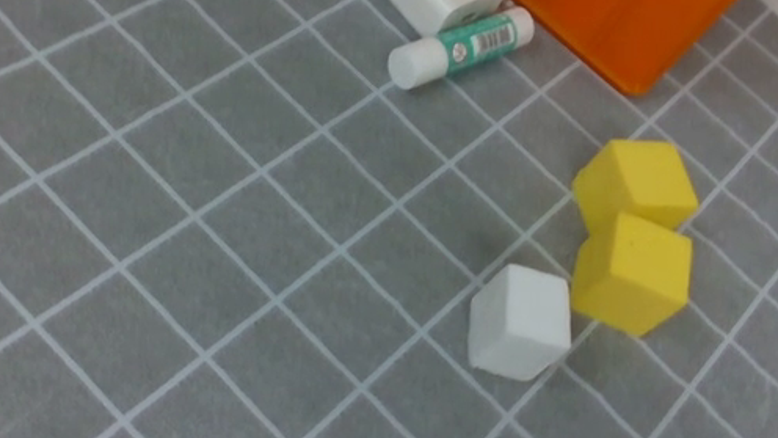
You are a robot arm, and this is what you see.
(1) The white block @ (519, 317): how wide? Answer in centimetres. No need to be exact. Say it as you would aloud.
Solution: four centimetres
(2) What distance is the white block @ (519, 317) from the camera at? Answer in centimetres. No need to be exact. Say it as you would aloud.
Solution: thirty-six centimetres
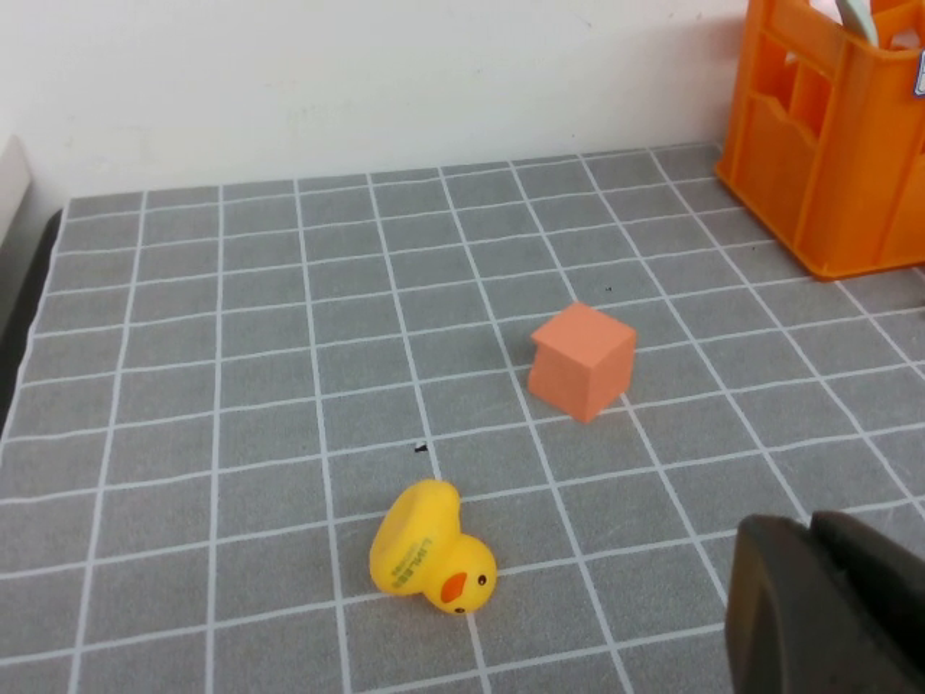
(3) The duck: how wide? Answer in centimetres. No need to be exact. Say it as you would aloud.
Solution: five centimetres
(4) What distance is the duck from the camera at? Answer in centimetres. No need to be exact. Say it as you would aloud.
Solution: thirty-two centimetres
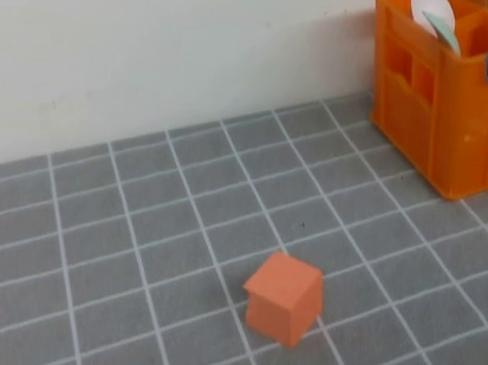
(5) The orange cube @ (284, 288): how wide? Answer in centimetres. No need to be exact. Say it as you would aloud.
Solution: five centimetres
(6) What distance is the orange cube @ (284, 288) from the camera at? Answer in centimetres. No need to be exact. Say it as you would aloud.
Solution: forty-five centimetres
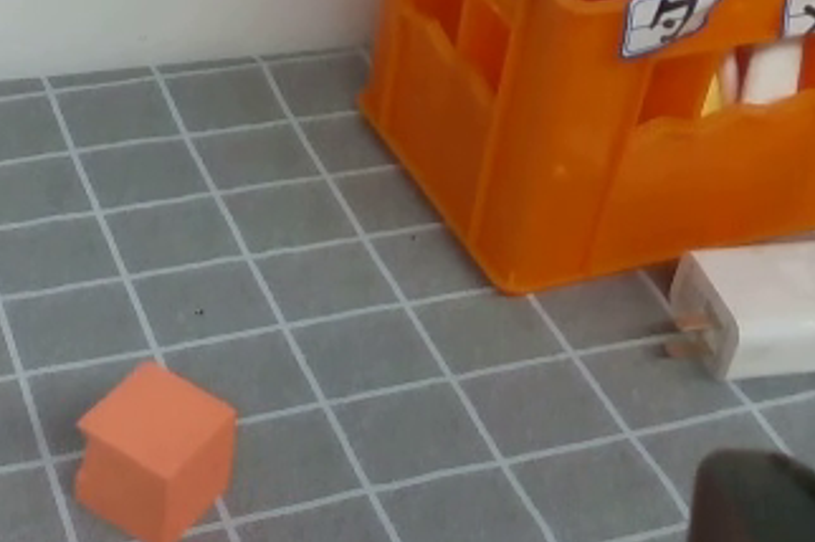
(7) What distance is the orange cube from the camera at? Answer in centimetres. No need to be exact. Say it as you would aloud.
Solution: forty-seven centimetres
